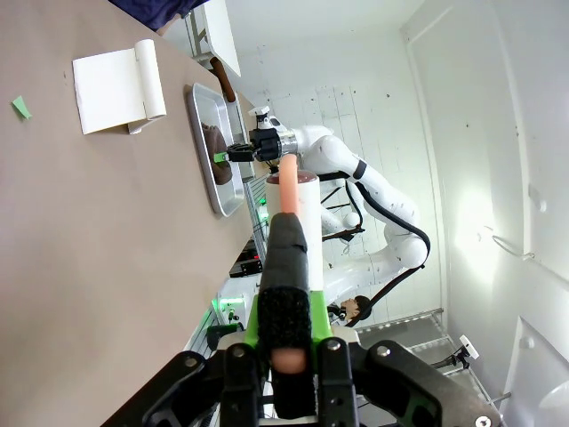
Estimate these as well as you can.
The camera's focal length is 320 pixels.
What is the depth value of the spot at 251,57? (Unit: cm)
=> 379.6 centimetres
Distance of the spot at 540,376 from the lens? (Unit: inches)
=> 75.0 inches
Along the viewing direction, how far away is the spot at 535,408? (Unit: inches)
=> 75.1 inches
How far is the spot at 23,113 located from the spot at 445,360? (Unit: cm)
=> 90.8 centimetres
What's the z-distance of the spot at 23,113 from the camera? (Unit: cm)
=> 22.3 centimetres
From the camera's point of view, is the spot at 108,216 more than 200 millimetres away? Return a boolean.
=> true
